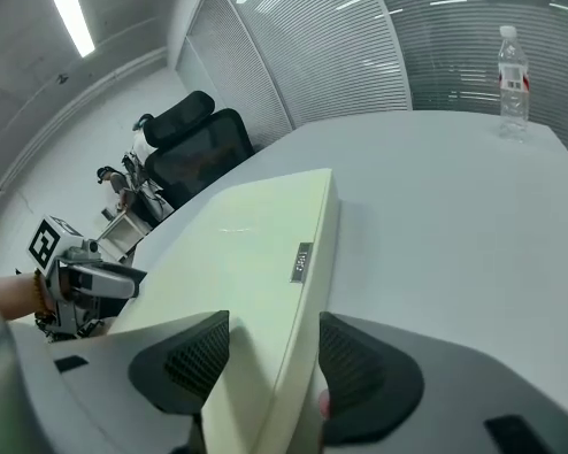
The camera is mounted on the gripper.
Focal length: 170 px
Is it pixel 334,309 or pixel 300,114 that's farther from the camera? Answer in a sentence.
Checking pixel 334,309 against pixel 300,114, the farther from the camera turns out to be pixel 300,114.

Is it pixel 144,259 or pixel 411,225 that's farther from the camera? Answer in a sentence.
Checking pixel 144,259 against pixel 411,225, the farther from the camera turns out to be pixel 144,259.

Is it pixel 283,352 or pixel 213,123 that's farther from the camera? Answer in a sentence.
Checking pixel 283,352 against pixel 213,123, the farther from the camera turns out to be pixel 213,123.

